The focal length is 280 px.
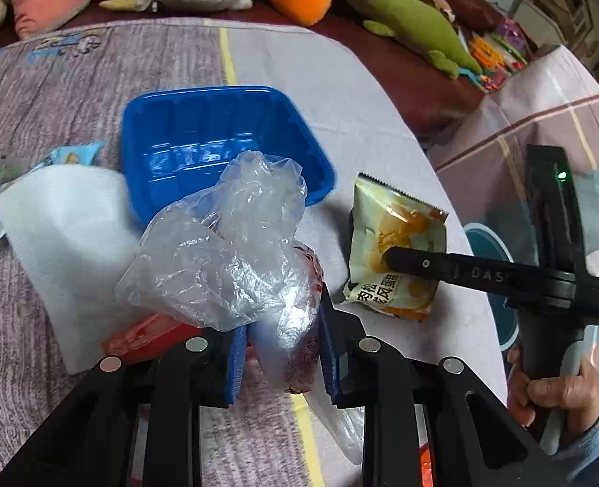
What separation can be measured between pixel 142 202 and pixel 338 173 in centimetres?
19.3

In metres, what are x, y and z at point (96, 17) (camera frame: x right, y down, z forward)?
(-0.436, -0.486, 0.341)

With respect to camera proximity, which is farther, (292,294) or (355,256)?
(355,256)

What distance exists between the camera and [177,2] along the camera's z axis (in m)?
0.34

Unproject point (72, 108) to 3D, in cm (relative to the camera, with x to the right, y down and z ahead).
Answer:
(-23.5, -13.7, 19.8)

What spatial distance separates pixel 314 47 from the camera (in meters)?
0.38

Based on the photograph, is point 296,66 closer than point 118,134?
No

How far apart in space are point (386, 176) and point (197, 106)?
212 mm

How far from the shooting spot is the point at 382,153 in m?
0.32

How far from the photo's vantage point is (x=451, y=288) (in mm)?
276

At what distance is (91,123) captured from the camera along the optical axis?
20.1 cm

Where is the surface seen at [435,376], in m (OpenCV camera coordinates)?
(0.040, 0.040, 0.070)

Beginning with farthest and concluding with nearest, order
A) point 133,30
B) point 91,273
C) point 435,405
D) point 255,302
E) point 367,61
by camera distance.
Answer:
point 367,61
point 133,30
point 91,273
point 255,302
point 435,405

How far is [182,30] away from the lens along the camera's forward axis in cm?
30.1

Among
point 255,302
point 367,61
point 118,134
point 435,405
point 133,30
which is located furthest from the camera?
point 367,61

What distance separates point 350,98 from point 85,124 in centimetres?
32.7

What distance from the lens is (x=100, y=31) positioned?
9.57 inches

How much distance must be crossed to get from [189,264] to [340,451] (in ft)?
0.61

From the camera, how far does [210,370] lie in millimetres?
73

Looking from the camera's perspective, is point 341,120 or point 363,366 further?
point 341,120

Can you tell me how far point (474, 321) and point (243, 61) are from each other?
16.76 inches

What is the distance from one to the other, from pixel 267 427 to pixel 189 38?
45.3 cm

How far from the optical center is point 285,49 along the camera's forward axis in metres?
0.35
